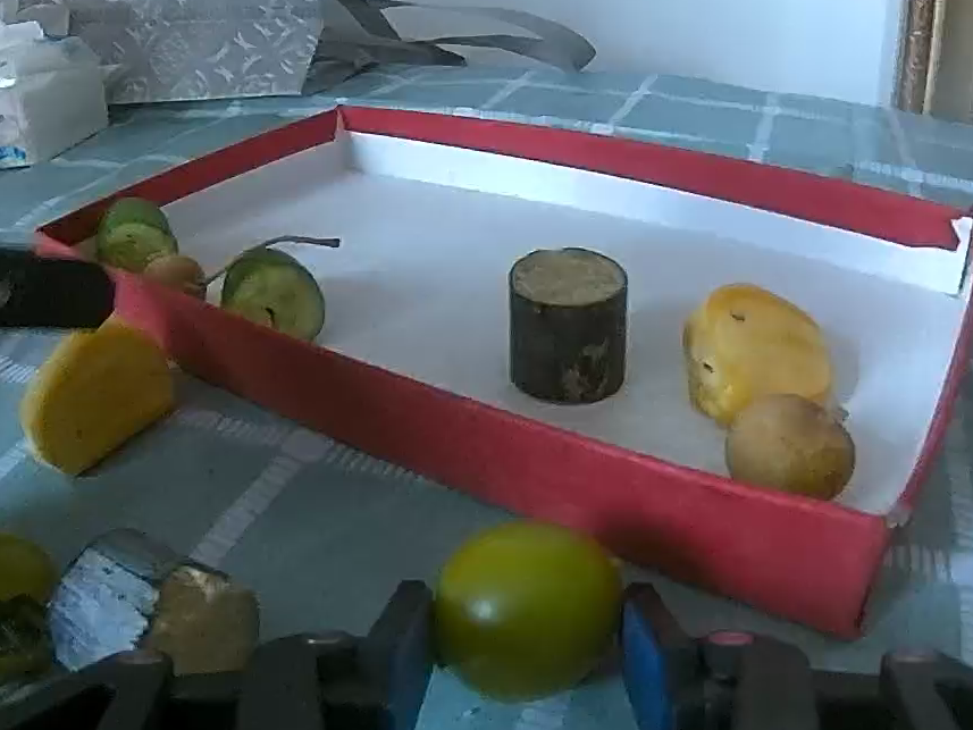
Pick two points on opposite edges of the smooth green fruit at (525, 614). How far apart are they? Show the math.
Real span ~ 3.1 cm
Edges: (514, 701), (538, 522)
Span in pixels = sqrt((538 - 514)**2 + (701 - 522)**2) = 181 px
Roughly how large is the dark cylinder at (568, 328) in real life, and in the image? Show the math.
Real span ~ 4.6 cm
Edges: (568, 248), (568, 403)
Span in pixels = 403 - 248 = 155 px
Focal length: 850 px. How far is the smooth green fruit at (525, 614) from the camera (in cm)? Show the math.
Depth = focal length * real span / span in pixels = 850 * 3.1 / 181 = 14.6 cm
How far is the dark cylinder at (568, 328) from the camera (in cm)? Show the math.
Depth = focal length * real span / span in pixels = 850 * 4.6 / 155 = 25.2 cm
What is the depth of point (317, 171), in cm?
41.7
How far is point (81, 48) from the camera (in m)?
0.511
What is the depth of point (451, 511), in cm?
21.0
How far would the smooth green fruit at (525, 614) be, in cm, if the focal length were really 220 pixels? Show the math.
Depth = focal length * real span / span in pixels = 220 * 3.1 / 181 = 3.8 cm
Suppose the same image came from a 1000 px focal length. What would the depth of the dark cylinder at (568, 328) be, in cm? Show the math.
Depth = focal length * real span / span in pixels = 1000 * 4.6 / 155 = 29.7 cm
